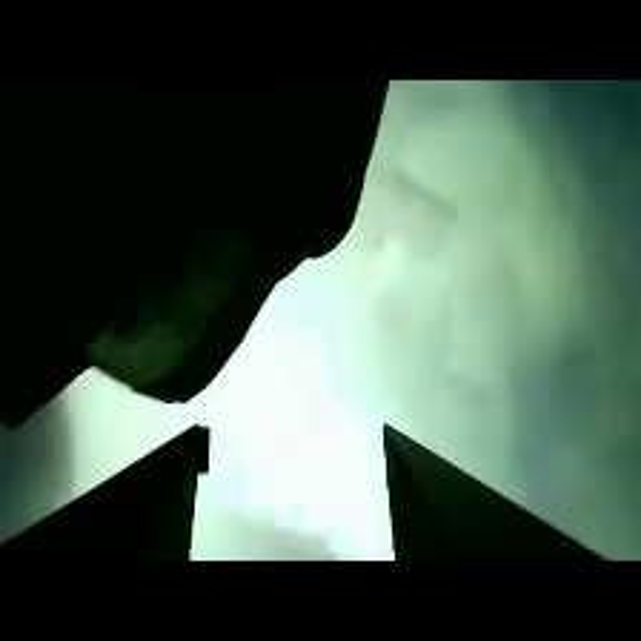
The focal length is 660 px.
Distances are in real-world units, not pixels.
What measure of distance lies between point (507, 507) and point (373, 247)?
0.239m

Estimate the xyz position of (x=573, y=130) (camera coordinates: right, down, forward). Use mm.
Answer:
(173, -132, 385)

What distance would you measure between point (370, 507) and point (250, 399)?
8.8 centimetres

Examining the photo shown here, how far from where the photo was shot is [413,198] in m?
0.369

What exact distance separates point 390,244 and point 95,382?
17.7 centimetres

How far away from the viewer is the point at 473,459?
364 millimetres

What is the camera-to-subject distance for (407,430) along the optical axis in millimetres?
361

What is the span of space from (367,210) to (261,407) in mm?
125

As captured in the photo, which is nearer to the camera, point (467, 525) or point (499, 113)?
point (467, 525)

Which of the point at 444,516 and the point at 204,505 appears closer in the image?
the point at 444,516

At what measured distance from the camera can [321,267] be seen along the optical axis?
360 mm

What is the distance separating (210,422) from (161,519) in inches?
7.54

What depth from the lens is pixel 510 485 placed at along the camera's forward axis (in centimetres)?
36.6

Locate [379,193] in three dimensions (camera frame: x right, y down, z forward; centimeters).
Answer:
(5.6, -9.1, 36.7)

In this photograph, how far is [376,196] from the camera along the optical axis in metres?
0.366

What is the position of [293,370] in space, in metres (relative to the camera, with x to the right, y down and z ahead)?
(0.008, 0.008, 0.355)

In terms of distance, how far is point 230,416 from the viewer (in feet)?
1.146

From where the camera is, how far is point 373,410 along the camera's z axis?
0.359 meters

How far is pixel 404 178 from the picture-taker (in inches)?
14.53

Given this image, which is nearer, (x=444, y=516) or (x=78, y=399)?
(x=444, y=516)

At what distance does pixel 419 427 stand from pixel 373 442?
1.07 inches
